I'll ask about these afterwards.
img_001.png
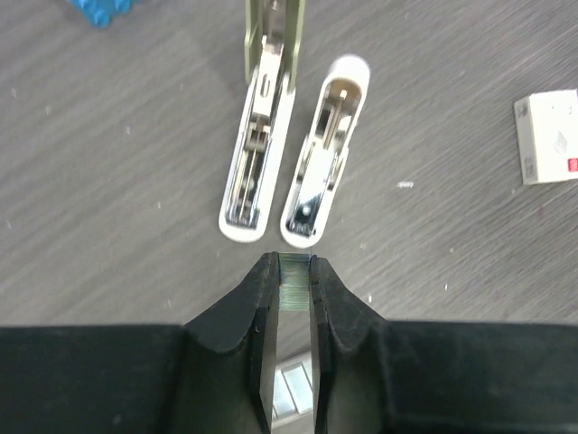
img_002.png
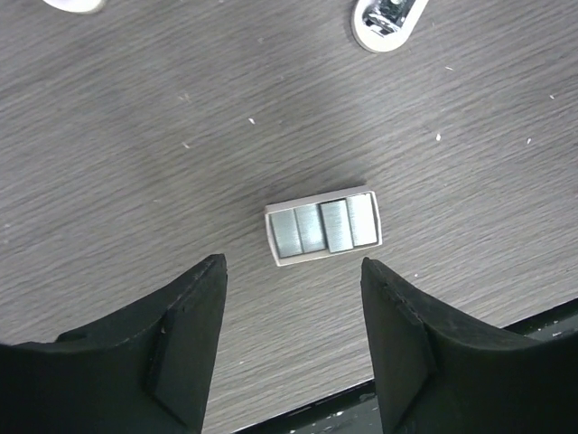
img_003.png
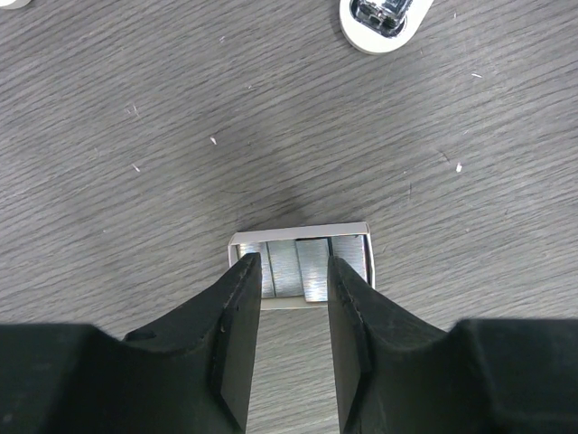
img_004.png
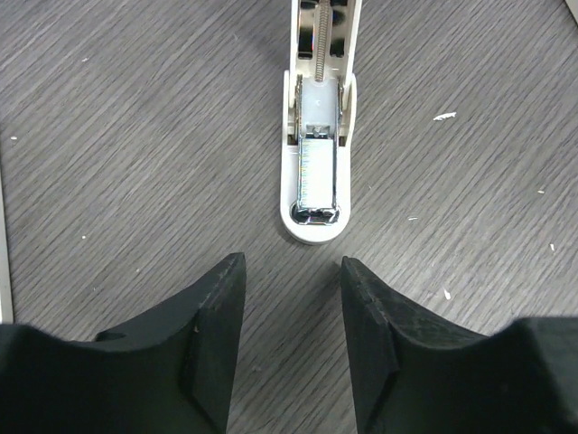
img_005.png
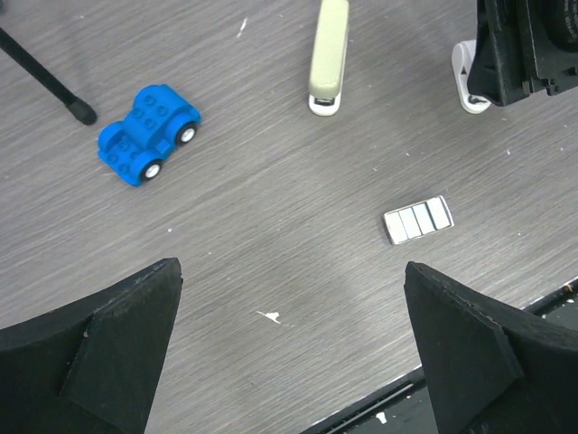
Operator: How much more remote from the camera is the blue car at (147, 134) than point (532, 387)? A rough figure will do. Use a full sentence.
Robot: Subtracting the depth of point (532, 387) from that of the blue car at (147, 134) gives 29 cm.
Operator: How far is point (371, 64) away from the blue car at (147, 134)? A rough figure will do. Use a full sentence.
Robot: Measured point to point, point (371, 64) and the blue car at (147, 134) are 22 cm apart.
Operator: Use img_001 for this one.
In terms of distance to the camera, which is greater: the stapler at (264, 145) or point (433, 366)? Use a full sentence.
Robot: Comparing the stapler at (264, 145) with point (433, 366), the object at greater depth is the stapler at (264, 145).
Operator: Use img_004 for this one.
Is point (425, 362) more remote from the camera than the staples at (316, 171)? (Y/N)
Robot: N
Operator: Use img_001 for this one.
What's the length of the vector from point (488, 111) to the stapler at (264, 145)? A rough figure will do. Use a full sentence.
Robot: Measured in 3D, the distance from point (488, 111) to the stapler at (264, 145) is 15 cm.
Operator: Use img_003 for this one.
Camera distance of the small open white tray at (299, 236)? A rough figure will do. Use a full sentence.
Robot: Looking through the camera, the small open white tray at (299, 236) is about 15 cm away.
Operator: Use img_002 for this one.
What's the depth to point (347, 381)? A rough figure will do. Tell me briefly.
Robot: From the lens, point (347, 381) is about 24 cm away.
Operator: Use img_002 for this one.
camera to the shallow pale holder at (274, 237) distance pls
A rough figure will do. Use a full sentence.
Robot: The shallow pale holder at (274, 237) appears at a camera distance of 21 cm.
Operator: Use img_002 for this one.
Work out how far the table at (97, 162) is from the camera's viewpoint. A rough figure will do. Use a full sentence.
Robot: Relative to the camera, the table at (97, 162) sits at a depth of 19 cm.
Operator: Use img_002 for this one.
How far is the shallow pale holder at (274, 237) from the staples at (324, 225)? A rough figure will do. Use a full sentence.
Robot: The distance from the shallow pale holder at (274, 237) to the staples at (324, 225) is 3 cm.
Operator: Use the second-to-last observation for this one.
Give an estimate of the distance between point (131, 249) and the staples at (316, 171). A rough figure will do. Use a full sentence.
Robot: The straight-line distance between point (131, 249) and the staples at (316, 171) is 8 cm.
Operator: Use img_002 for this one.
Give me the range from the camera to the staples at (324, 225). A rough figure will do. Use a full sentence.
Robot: The camera sees the staples at (324, 225) at a depth of 20 cm.
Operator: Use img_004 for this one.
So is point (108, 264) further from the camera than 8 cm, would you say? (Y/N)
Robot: Y
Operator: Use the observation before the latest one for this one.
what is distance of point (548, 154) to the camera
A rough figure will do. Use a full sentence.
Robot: The estimated depth of point (548, 154) from the camera is 16 cm.
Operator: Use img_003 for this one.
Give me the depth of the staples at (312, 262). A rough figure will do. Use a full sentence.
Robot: In camera coordinates, the staples at (312, 262) have a depth of 15 cm.
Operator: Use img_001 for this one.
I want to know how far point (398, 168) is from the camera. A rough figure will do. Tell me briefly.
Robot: From the lens, point (398, 168) is about 25 cm away.
